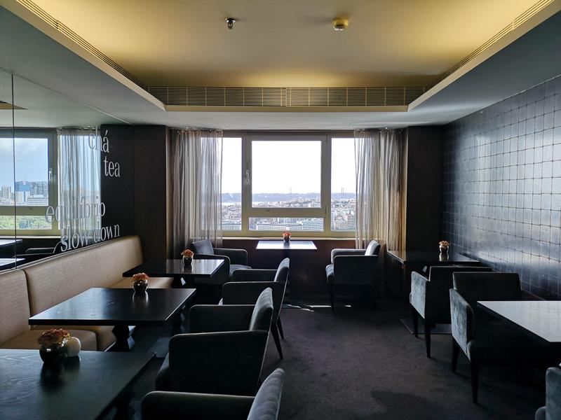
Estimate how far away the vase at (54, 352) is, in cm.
177.5
